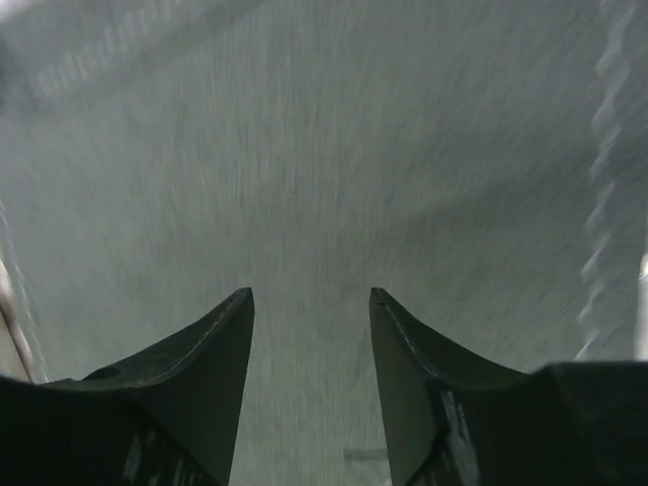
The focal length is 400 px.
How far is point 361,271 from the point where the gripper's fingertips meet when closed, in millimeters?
86

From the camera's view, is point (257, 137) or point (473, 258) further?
point (257, 137)

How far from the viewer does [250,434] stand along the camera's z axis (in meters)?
0.303

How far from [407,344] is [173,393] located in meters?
0.050

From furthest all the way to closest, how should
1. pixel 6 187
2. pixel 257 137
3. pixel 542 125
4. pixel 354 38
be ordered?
pixel 6 187
pixel 257 137
pixel 354 38
pixel 542 125

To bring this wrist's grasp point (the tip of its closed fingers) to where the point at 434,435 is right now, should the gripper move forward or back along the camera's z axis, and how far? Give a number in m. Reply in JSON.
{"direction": "back", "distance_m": 0.090}

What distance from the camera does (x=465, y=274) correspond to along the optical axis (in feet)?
0.679

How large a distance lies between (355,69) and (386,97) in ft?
0.073

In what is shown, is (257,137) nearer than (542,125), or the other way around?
(542,125)

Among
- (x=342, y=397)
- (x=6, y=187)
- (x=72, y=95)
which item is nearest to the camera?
(x=342, y=397)

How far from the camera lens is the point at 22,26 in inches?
11.69

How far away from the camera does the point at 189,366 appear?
0.264 feet

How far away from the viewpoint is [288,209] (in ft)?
0.790

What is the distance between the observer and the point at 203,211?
26.8 centimetres

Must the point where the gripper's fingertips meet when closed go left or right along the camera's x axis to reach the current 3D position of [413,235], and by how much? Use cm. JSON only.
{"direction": "right", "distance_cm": 5.3}

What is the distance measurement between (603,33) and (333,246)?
6.22 inches

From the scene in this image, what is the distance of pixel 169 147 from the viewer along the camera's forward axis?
267mm

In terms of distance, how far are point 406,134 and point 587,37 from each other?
0.084 metres

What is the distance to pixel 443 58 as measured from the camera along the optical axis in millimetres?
186

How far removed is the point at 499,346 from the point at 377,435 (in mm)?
102

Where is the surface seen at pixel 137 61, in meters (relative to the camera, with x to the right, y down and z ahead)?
(-0.126, -0.122, 0.261)

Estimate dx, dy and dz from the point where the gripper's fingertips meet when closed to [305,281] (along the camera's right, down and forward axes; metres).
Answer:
(-0.007, 0.003, 0.099)

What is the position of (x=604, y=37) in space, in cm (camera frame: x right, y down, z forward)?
(11.4, -8.5, 16.1)

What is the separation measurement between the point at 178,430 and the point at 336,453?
229 mm

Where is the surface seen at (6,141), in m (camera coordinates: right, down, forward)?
(-0.276, -0.090, 0.339)

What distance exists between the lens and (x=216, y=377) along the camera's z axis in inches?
3.83
